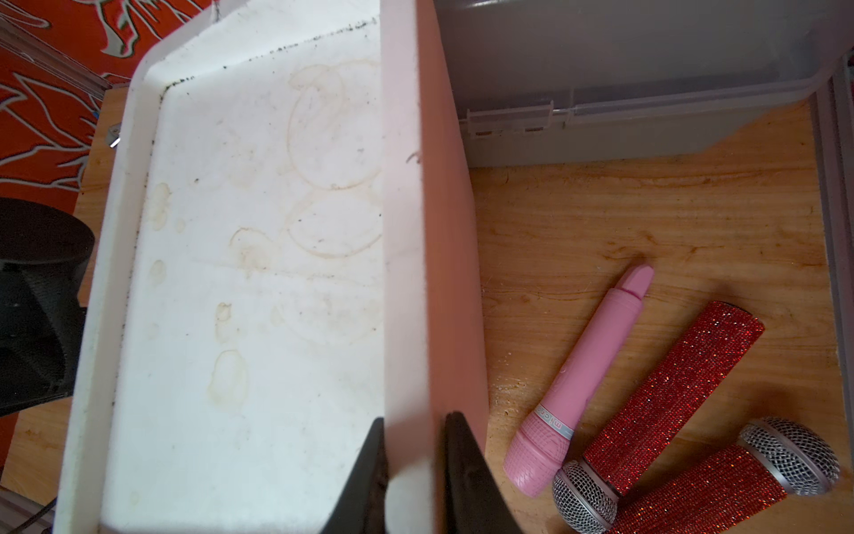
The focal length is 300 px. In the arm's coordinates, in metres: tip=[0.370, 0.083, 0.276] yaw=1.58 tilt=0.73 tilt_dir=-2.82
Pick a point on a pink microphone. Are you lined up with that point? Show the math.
Pink microphone: at (538, 449)
Spot straight below the gripper: (422, 431)
Error right in the image ≈ 0.050 m
Error up in the image ≈ -0.069 m
Image right, in the arm's axes = (cos(yaw), sin(yaw)) = (cos(1.58), sin(1.58)) = (-0.009, 1.000)
Image up, in the arm's axes = (-sin(yaw), cos(yaw)) = (-1.000, -0.009)
Move = error right × image right + error up × image up = 0.050 × (-0.009, 1.000) + (-0.069) × (-1.000, -0.009) = (0.069, 0.051) m
Target = tip + move = (0.370, 0.083) + (0.069, 0.051) = (0.439, 0.134) m
Length of the move = √(0.069² + 0.051²) = 0.086 m
Lined up (within 0.02 m)? 0.086 ≥ 0.02, so no
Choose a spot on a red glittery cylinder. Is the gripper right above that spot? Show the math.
Red glittery cylinder: at (725, 330)
Spot straight below the gripper: (422, 431)
Error right in the image ≈ 0.210 m
Error up in the image ≈ 0.032 m
Image right, in the arm's axes = (cos(yaw), sin(yaw)) = (cos(1.58), sin(1.58)) = (-0.009, 1.000)
Image up, in the arm's axes = (-sin(yaw), cos(yaw)) = (-1.000, -0.009)
Move = error right × image right + error up × image up = 0.210 × (-0.009, 1.000) + 0.032 × (-1.000, -0.009) = (-0.034, 0.210) m
Target = tip + move = (0.370, 0.083) + (-0.034, 0.210) = (0.336, 0.293) m
Length of the move = √((-0.034)² + 0.210²) = 0.213 m
Lined up (within 0.02 m)? 0.213 ≥ 0.02, so no
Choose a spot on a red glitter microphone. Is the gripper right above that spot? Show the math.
Red glitter microphone: at (766, 471)
Spot straight below the gripper: (422, 431)
Error right in the image ≈ 0.220 m
Error up in the image ≈ -0.070 m
Image right, in the arm's axes = (cos(yaw), sin(yaw)) = (cos(1.58), sin(1.58)) = (-0.009, 1.000)
Image up, in the arm's axes = (-sin(yaw), cos(yaw)) = (-1.000, -0.009)
Move = error right × image right + error up × image up = 0.220 × (-0.009, 1.000) + (-0.070) × (-1.000, -0.009) = (0.068, 0.221) m
Target = tip + move = (0.370, 0.083) + (0.068, 0.221) = (0.438, 0.304) m
Length of the move = √(0.068² + 0.221²) = 0.231 m
Lined up (within 0.02 m)? 0.231 ≥ 0.02, so no
